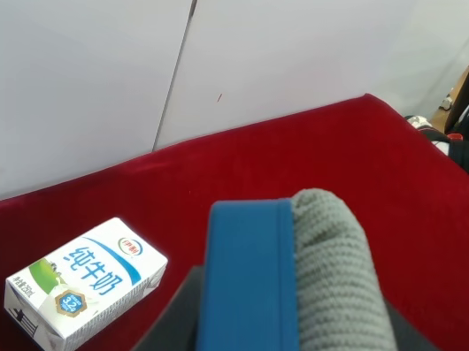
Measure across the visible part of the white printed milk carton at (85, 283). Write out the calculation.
Real size ~ 6.9 cm
Edge pixels: (58, 249), (113, 319)
Size in the image = sqrt((113 - 58)**2 + (319 - 249)**2) = 89 px
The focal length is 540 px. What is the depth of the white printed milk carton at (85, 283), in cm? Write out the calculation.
Distance = focal length * real size / size in the image = 540 * 6.9 / 89 = 41.9 cm
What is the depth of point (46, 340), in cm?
39.1
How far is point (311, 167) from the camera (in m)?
0.684
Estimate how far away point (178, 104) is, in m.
0.589
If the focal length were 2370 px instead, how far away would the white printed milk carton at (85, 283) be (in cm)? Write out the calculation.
Distance = focal length * real size / size in the image = 2370 * 6.9 / 89 = 183.7 cm
